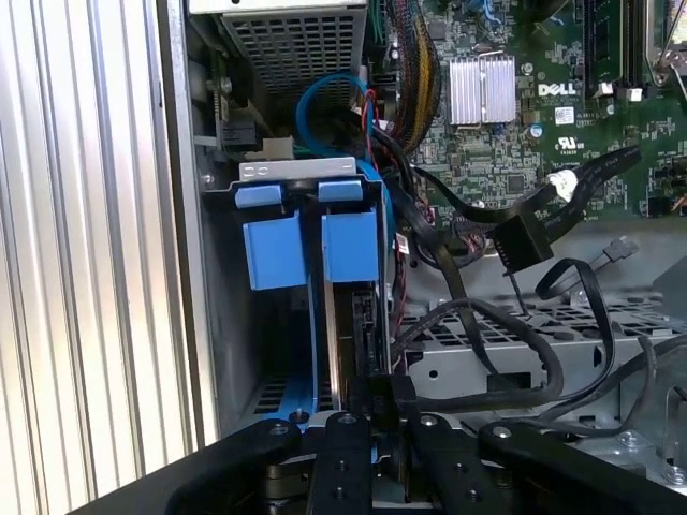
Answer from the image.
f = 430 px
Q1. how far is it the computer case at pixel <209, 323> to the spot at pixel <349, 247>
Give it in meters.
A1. About 0.059 m

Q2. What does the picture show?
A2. A black gripper reaches into an open Dell computer with a green circuit board, black cables and blue plastic parts in a drive bay.

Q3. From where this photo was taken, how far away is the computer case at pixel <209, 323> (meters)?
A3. About 0.156 m

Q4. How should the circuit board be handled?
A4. Avoid touching its components, and guard against static discharge.

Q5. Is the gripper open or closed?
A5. It looks nearly closed.

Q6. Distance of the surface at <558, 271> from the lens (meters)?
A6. About 0.269 m

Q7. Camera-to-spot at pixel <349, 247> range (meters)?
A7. About 0.162 m

